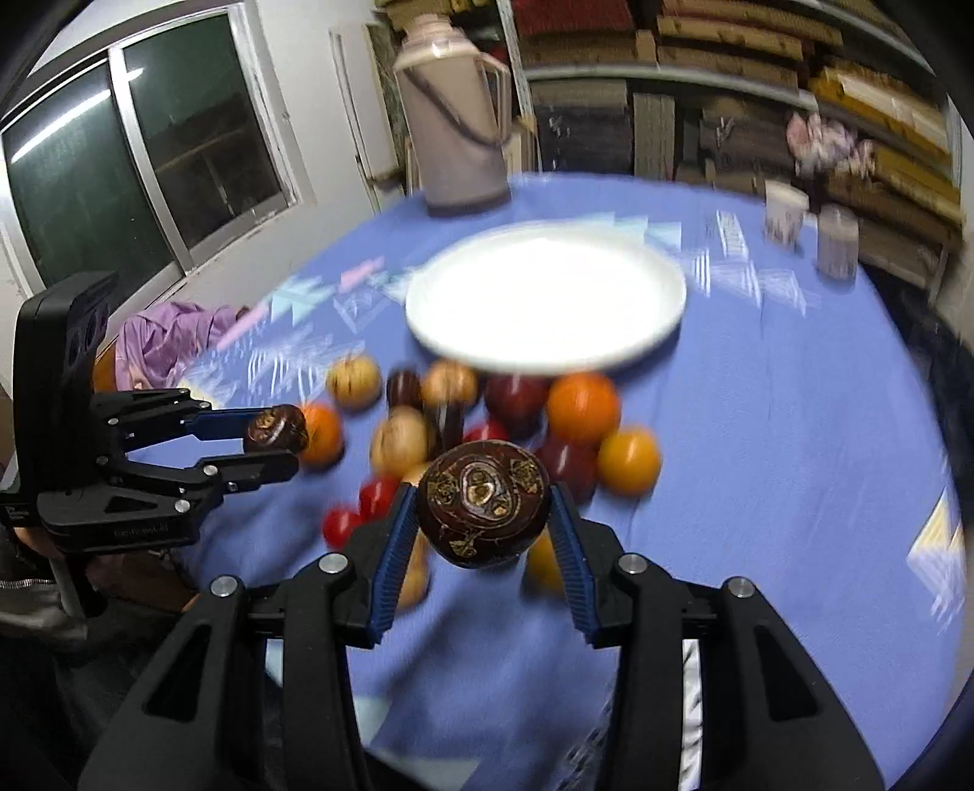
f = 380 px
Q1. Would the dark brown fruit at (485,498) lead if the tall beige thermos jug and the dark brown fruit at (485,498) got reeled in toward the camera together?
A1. yes

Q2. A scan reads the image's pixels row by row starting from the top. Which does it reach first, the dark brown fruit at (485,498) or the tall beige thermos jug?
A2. the tall beige thermos jug

